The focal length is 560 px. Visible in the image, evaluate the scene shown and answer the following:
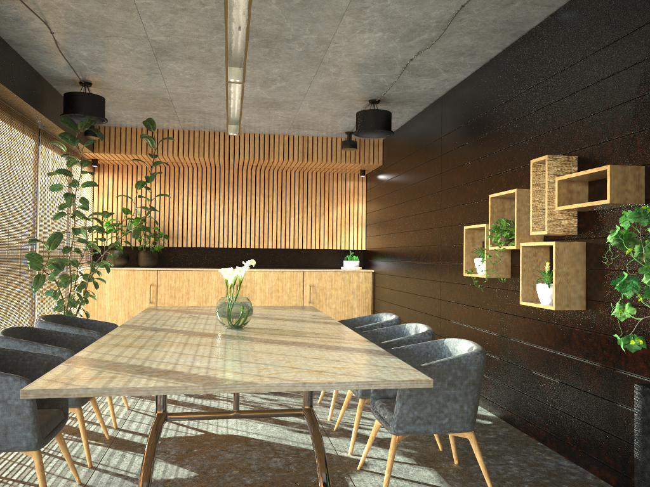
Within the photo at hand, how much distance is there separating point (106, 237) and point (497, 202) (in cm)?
722

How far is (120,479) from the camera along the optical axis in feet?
12.3

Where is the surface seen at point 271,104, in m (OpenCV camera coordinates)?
(-0.70, -1.83, 7.42)

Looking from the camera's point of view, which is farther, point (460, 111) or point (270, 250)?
point (270, 250)

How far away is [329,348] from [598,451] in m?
2.05

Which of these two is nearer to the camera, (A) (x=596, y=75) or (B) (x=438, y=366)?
(B) (x=438, y=366)

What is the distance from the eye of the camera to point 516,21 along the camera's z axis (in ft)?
15.5

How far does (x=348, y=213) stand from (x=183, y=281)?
3.25 meters

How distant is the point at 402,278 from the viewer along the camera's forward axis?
832 centimetres

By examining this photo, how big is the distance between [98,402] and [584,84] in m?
5.24

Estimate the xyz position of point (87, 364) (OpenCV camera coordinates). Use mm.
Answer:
(-1231, 628, 2922)

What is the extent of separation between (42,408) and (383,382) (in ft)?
7.64

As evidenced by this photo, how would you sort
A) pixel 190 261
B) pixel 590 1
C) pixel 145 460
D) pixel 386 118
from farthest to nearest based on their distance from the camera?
pixel 190 261
pixel 386 118
pixel 590 1
pixel 145 460

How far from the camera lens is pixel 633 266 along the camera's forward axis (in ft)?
11.8

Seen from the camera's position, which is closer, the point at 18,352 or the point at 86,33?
the point at 18,352

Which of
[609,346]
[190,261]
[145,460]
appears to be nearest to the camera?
[145,460]

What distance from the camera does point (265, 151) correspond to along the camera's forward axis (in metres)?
9.18

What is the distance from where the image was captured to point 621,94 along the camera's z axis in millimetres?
3714

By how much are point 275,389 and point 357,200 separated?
822cm

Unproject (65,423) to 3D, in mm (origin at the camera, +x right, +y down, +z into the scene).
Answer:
(-1640, 1136, 3552)

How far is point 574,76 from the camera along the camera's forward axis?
4.22 metres

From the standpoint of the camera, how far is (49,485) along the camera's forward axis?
11.9ft

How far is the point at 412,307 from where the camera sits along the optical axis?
7839 millimetres
